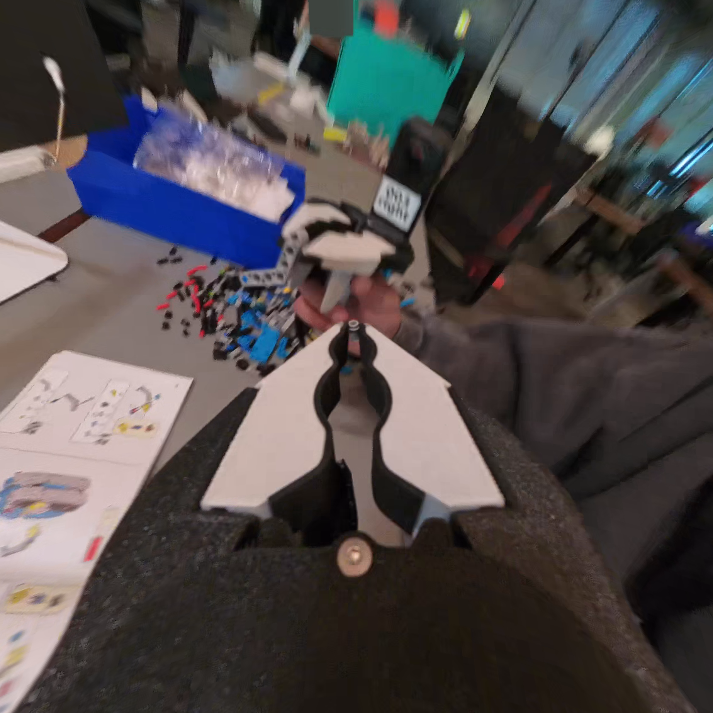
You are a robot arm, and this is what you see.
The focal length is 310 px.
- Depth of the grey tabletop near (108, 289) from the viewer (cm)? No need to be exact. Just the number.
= 39
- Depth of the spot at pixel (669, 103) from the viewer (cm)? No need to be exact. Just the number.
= 427
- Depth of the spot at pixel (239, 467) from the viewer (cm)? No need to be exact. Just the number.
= 7
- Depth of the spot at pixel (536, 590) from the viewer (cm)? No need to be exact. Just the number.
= 5
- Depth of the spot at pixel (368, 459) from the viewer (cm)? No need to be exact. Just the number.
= 38
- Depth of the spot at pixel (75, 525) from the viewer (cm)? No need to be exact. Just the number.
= 24
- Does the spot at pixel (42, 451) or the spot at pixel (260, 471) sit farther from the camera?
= spot at pixel (42, 451)
